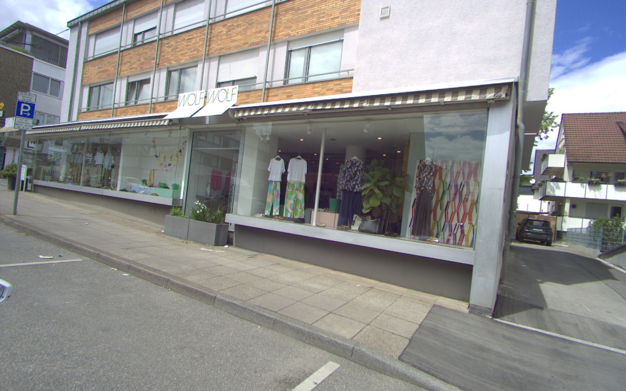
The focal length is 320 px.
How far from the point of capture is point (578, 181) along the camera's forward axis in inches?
1092

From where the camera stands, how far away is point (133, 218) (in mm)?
10496

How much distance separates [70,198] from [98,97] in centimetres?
699

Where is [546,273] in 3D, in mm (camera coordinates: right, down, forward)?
(6588, 1892, 9141)

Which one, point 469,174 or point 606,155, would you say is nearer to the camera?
point 469,174

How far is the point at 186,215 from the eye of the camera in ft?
30.2

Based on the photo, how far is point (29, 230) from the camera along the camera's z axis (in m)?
7.30

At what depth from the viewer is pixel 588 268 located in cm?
1110

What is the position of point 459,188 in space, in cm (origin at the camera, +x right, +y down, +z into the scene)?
(279, -29, 620)

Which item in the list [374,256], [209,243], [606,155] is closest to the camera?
[374,256]

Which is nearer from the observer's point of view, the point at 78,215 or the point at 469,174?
the point at 469,174

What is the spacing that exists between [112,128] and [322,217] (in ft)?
25.6

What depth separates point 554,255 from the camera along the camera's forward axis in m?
14.3

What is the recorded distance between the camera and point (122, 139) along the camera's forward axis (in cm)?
1174

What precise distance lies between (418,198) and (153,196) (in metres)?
7.53

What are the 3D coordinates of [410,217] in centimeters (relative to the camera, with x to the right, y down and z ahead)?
(196, 26, 657)

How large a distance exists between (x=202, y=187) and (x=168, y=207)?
114 centimetres

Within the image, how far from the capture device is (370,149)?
896 cm

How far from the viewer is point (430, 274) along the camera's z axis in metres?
5.52

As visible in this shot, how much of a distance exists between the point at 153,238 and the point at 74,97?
15.9 m

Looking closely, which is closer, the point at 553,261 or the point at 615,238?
the point at 553,261

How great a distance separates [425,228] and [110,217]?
33.4 ft

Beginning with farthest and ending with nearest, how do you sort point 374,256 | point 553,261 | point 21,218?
point 553,261
point 21,218
point 374,256
